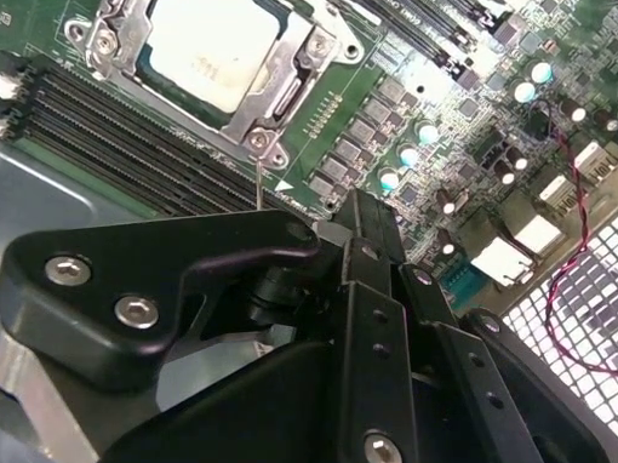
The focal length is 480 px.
[request] farther from camera: the point at (383, 257) or the point at (468, 78)?
[reply] point at (468, 78)
[request] Looking at this photo, is the point at (150, 217) farther from the camera than the point at (44, 350)? Yes or no?
[reply] Yes.
[request] I'd like to know which is nearer the camera: the point at (234, 331) or the point at (388, 388).
[reply] point at (388, 388)
[request] How far back from the lens is the point at (539, 41)? (Unit: meters) Number only.
[reply] 0.189
[request] How far is the point at (234, 331) to the point at (150, 217)? (Unit: meters) Number only.
[reply] 0.147
[request] The point at (539, 41) from the point at (44, 350), distance? (Unit: meters) Number only.
[reply] 0.200
[request] If you stretched a string from the point at (388, 388) straight to the point at (468, 78), how long would it be? (Unit: meters) Number only.
[reply] 0.143
